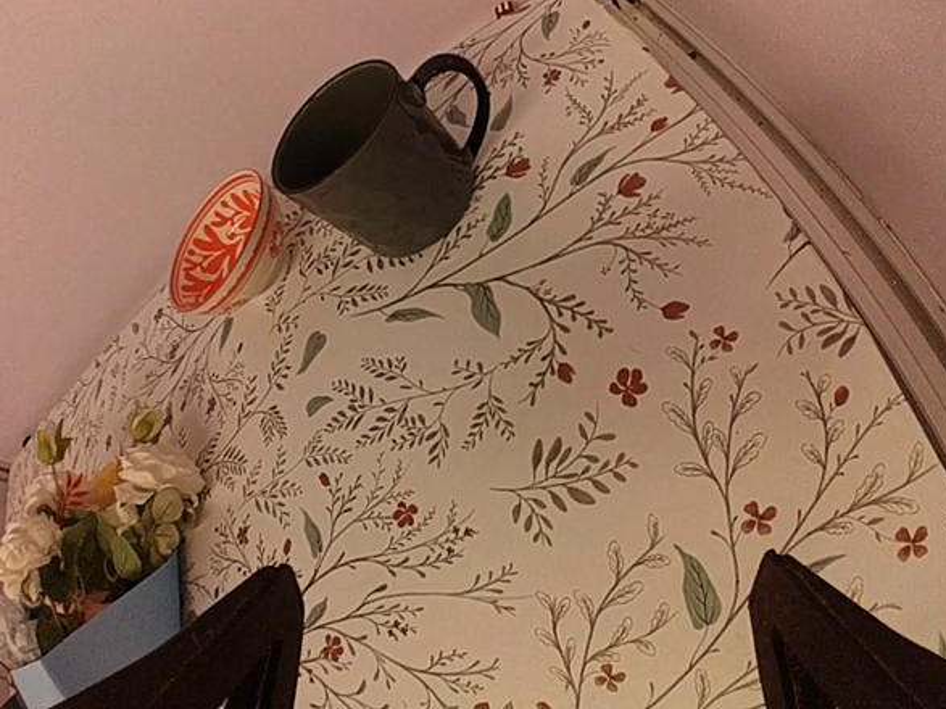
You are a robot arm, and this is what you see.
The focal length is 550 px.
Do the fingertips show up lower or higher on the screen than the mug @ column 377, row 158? In the photo, the fingertips appear lower than the mug @ column 377, row 158.
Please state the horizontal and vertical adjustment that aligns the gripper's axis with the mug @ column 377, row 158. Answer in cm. In the gripper's own frame, pointing the fingers straight at the mug @ column 377, row 158 calls for a shift of 6.9 centimeters to the left and 5.0 centimeters up.
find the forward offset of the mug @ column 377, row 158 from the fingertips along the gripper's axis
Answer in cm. Still 20.2 centimeters.
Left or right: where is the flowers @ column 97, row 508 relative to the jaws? Easy: left.
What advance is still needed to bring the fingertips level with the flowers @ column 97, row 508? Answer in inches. Close to 6.2 inches.
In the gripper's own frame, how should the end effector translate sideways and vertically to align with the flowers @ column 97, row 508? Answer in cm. It's 31.1 centimeters to the left and 16.9 centimeters down in the gripper's frame.
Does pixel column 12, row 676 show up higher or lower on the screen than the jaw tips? In the photo, pixel column 12, row 676 appears lower than the jaw tips.
